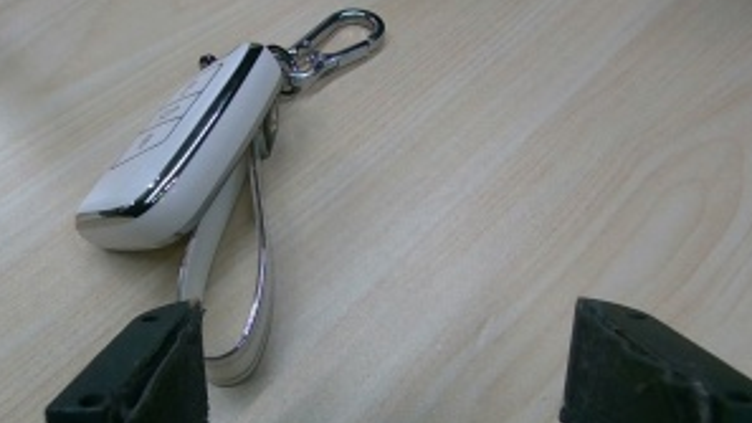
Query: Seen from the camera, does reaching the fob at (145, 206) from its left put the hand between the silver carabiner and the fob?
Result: No.
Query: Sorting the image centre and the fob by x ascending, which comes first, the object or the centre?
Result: The object.
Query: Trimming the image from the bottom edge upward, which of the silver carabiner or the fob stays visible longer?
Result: The silver carabiner.
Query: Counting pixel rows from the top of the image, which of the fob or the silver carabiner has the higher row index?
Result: The fob.
